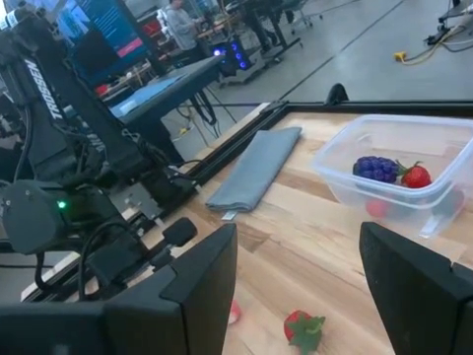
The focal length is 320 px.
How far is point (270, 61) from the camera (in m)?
4.798
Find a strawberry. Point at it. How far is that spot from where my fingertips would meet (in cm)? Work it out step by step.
Where the fingertips would meet: at (300, 234), depth ~ 10.9 cm
Strawberry: at (302, 324), depth ~ 31.0 cm
Forward = object depth - fingertip depth = 31.0 - 10.9 = 20.1 cm
Right of the fingertips ~ 2.1 cm
Down from the fingertips ~ 12.3 cm
Total distance = sqrt(forward**2 + right**2 + down**2) = sqrt(20.1**2 + 2.1**2 + 12.3**2) = 23.7 cm
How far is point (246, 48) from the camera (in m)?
4.930
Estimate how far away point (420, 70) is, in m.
2.630
